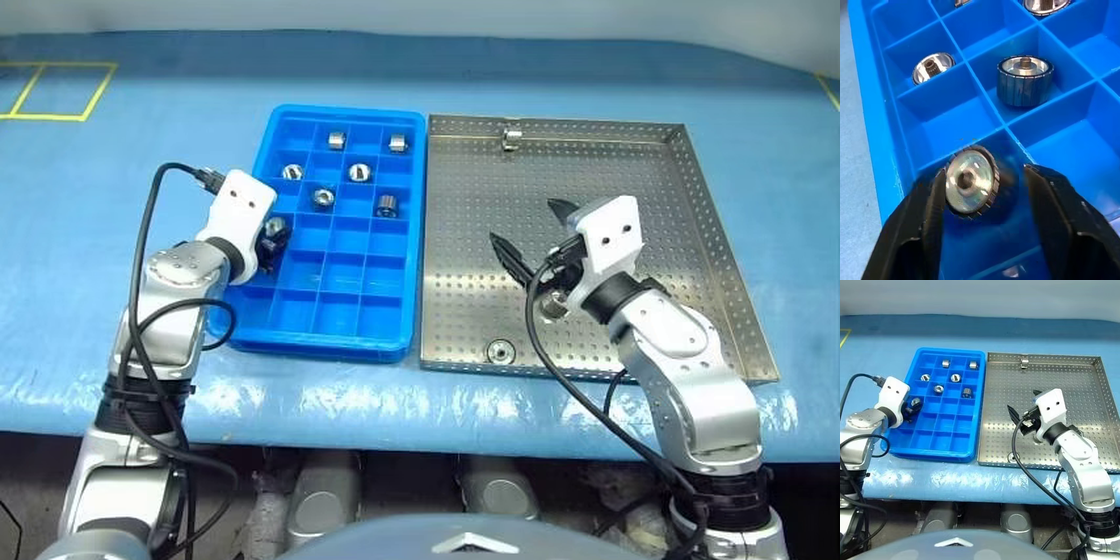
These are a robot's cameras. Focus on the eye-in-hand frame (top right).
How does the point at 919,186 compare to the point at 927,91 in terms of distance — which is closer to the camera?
the point at 919,186

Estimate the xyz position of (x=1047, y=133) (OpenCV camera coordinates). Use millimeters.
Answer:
(40, -4, 141)

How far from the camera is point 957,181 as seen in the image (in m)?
0.115

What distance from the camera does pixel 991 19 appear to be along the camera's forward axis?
188 millimetres

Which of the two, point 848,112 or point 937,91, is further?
point 848,112

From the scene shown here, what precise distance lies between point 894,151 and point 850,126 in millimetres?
125

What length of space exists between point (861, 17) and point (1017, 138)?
0.150m

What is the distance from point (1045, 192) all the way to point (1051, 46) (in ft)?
0.331

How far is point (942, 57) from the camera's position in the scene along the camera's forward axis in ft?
0.551

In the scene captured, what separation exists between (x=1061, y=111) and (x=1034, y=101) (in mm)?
22

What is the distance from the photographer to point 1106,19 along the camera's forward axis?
16.8 centimetres

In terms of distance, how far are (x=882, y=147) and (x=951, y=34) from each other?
0.377 feet

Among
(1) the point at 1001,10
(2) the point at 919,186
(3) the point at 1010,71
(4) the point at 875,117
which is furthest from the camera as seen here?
(1) the point at 1001,10

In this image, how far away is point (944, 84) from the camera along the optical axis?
153 mm

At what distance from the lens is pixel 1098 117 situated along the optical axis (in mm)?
134

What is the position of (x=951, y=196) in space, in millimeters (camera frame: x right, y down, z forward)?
(-14, 28, 112)

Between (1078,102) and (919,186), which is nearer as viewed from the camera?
(919,186)

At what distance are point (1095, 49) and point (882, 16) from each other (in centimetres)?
16.9

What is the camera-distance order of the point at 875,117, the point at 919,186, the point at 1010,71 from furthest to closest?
the point at 1010,71
the point at 875,117
the point at 919,186

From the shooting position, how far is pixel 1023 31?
0.489ft

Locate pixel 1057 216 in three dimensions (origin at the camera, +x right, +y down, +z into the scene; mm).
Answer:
(24, 23, 71)

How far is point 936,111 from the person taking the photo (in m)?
0.168

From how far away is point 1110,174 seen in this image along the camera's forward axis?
0.425ft
